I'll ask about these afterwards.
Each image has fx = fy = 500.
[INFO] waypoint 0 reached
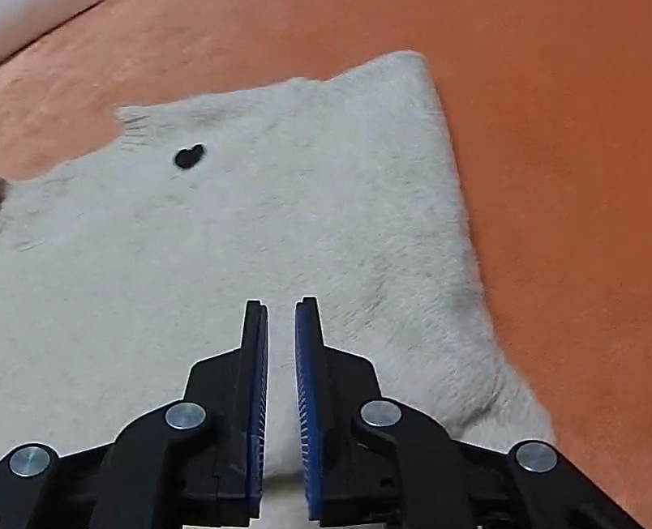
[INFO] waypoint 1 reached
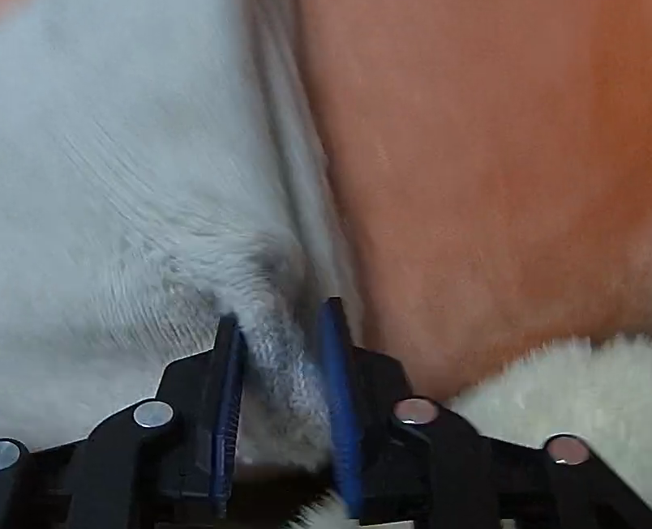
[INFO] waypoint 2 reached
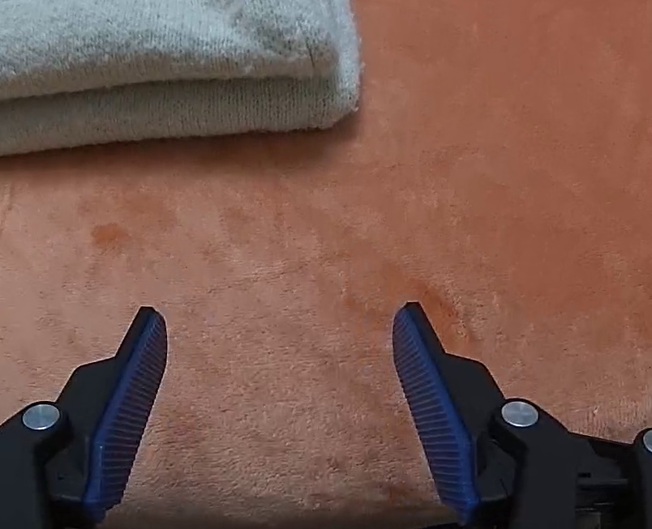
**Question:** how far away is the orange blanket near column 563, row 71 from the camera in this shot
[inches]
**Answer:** 8.9

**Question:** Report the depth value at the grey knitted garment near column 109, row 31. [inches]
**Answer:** 6.1

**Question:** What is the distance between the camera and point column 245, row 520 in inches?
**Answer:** 5.5

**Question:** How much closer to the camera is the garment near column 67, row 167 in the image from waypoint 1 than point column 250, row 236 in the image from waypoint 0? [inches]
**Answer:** 2.5

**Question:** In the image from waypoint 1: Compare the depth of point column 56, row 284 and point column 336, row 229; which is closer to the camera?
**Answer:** point column 56, row 284

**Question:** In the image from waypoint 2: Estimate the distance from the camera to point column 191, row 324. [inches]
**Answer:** 6.3

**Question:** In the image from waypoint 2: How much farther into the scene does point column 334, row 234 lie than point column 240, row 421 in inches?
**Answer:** 1.3

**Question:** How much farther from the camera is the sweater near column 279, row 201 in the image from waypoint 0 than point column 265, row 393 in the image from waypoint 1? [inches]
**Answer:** 3.7

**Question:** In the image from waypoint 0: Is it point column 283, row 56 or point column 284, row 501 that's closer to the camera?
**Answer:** point column 284, row 501

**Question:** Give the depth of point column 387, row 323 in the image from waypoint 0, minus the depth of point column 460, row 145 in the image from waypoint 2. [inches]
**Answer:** -1.8

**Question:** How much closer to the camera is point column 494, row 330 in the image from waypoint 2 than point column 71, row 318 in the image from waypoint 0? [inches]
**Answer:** 2.2

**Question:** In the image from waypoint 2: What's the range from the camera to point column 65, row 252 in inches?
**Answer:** 6.8

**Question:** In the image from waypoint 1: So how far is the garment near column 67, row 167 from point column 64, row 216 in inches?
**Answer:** 0.7

